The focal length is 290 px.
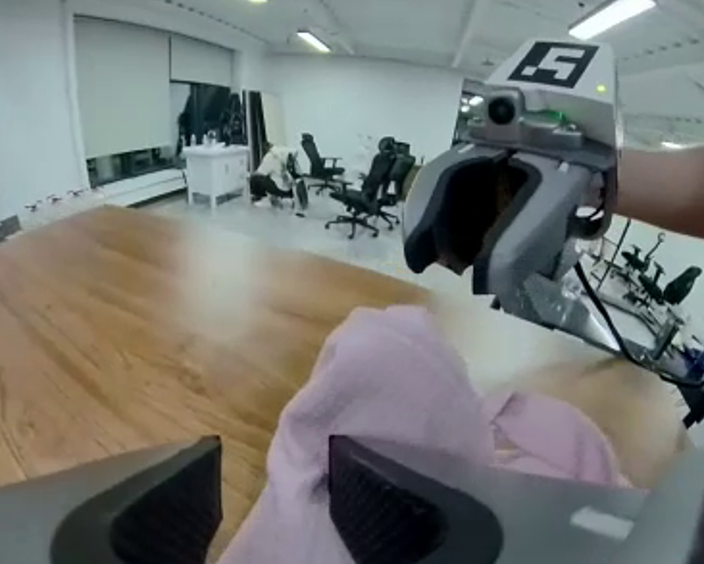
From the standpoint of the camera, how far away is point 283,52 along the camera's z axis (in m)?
5.083

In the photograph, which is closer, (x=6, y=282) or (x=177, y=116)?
(x=6, y=282)

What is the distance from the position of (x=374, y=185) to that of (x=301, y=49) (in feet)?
13.411

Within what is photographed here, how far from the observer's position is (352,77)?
522.1 cm

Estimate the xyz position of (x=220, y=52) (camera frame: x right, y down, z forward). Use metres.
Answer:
(-2.090, -4.235, 4.137)

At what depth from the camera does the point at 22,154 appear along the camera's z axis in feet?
5.016

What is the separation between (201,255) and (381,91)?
622.1 centimetres

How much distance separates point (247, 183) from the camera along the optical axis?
14.148 feet

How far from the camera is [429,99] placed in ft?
17.245

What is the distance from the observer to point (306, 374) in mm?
209

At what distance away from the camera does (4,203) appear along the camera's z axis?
4.775ft

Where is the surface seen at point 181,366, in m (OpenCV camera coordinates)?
(-0.122, 0.063, 0.182)

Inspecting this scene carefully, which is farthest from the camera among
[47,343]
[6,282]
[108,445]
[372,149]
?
[372,149]

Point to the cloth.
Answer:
[397,387]

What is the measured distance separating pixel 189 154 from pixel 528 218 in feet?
14.087

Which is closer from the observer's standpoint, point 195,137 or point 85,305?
point 85,305

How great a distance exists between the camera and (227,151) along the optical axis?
3673 mm

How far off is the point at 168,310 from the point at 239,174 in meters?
4.469
